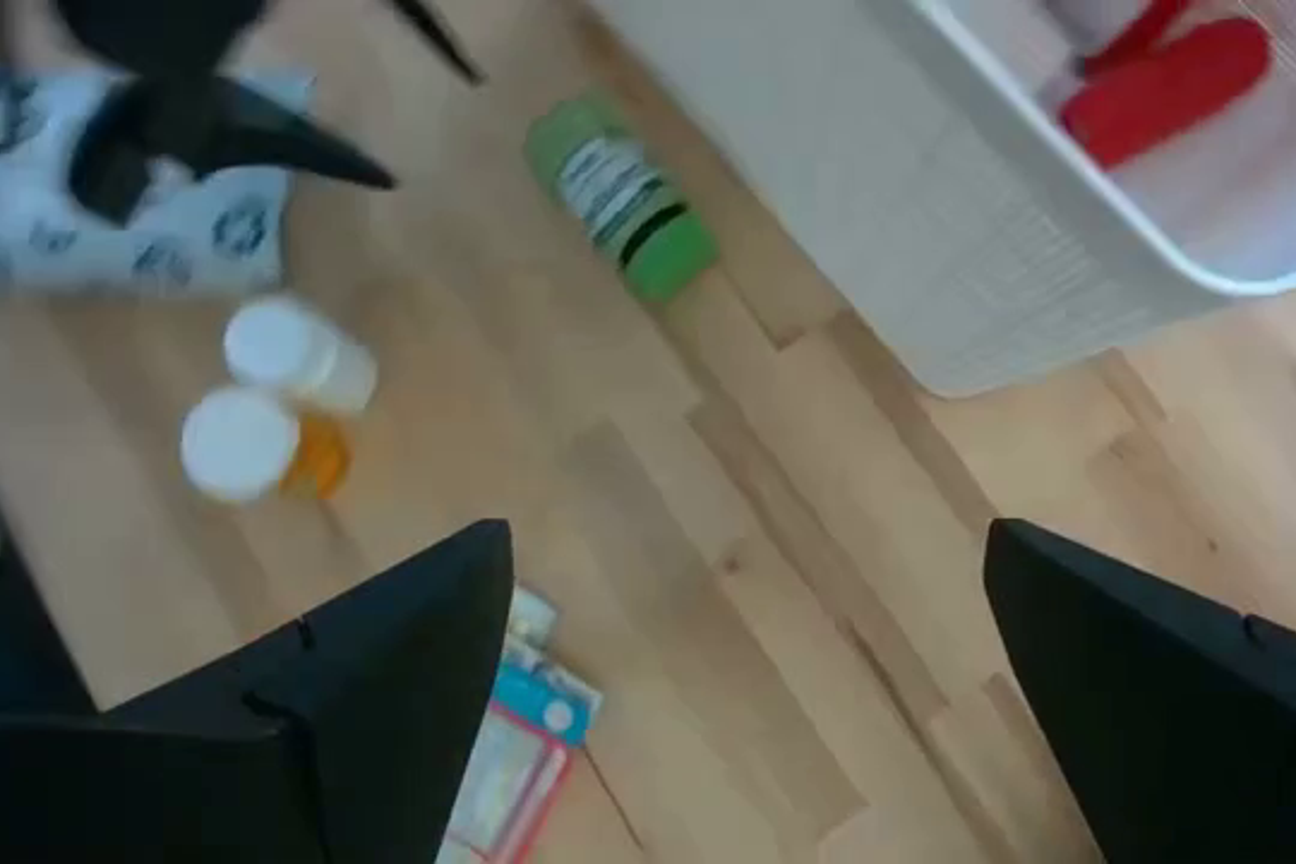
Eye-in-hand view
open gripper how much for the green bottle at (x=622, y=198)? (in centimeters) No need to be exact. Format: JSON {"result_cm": 4}
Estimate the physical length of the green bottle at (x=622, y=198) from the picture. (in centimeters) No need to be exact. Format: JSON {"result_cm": 10}
